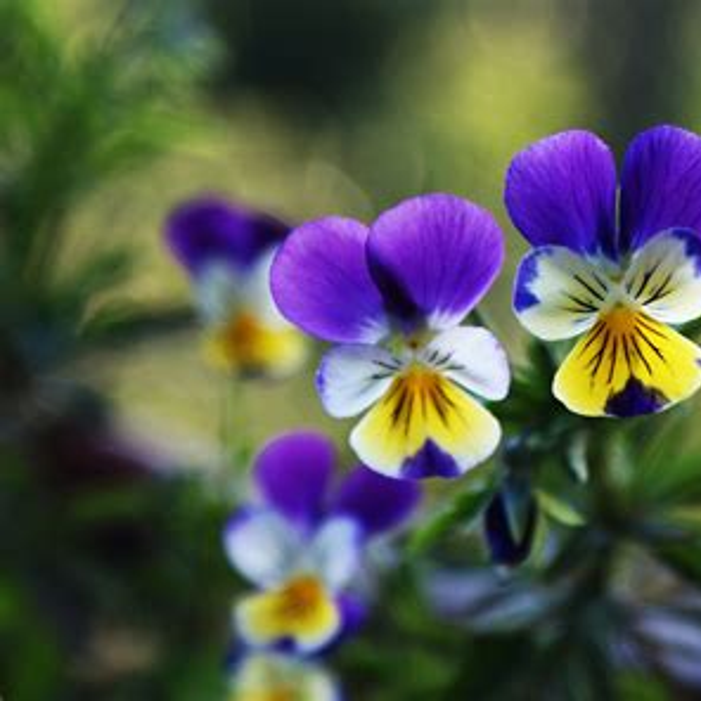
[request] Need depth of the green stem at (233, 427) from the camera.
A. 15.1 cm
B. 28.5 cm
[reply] B.
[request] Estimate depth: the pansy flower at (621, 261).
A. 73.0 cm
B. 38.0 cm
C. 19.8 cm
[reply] C.
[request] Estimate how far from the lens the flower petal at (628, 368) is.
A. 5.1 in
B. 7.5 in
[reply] B.
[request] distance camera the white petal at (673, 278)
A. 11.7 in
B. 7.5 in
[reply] B.
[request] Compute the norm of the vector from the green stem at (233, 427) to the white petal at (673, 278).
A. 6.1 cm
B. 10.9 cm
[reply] B.
